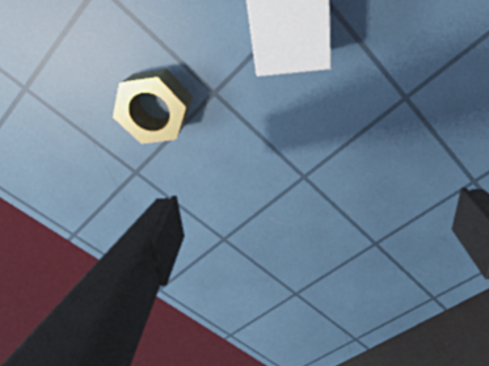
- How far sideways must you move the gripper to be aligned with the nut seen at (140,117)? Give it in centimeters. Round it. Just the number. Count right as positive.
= -7
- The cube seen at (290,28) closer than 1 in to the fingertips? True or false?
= false
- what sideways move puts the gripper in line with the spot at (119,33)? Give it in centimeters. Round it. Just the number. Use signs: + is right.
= -7
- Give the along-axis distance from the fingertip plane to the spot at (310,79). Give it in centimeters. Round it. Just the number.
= 5
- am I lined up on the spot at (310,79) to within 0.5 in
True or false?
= false
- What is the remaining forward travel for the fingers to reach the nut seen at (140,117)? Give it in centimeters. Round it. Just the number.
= 4
